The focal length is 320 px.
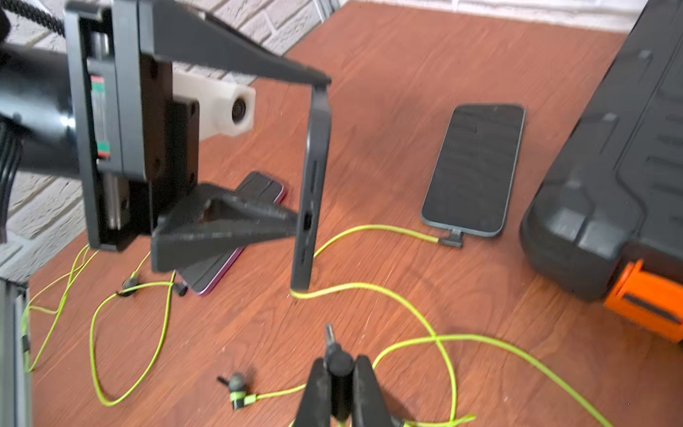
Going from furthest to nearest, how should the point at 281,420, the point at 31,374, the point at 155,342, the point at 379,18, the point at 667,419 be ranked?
the point at 379,18 → the point at 31,374 → the point at 155,342 → the point at 281,420 → the point at 667,419

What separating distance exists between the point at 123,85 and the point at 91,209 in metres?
0.05

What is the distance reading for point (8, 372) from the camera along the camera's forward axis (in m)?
0.39

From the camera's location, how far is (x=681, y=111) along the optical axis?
0.19 meters

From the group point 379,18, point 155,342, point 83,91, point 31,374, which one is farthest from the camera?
point 379,18

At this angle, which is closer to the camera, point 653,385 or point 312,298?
point 653,385

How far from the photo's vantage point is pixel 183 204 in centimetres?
17.1

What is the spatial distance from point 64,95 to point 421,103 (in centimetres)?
34.2

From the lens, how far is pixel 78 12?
0.11 m

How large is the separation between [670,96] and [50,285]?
0.66 meters

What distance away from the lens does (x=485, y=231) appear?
10.55 inches

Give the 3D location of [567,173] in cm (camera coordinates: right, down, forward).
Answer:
(13.9, -2.3, 19.7)

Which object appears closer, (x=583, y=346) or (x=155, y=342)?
(x=583, y=346)

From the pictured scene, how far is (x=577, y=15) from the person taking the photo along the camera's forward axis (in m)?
0.36

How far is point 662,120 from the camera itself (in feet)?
0.62

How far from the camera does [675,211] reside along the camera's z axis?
0.539 feet

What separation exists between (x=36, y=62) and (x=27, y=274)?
1.865ft

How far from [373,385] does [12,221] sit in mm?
637

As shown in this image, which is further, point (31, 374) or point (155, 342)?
point (31, 374)

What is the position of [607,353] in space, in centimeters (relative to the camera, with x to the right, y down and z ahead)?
(16.5, 8.1, 20.6)

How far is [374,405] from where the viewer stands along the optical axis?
0.08m

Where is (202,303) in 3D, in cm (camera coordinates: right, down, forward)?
(-14.3, 8.4, 34.1)

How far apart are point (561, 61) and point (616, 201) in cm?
24.5
